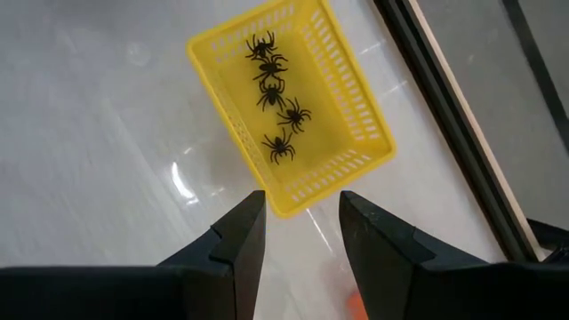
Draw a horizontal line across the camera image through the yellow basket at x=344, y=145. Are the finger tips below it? yes
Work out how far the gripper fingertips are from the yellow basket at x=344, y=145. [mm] 183 mm
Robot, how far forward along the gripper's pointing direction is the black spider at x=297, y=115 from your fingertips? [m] 0.176 m
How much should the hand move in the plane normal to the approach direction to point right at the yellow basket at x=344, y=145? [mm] right 49 mm / down 31 mm
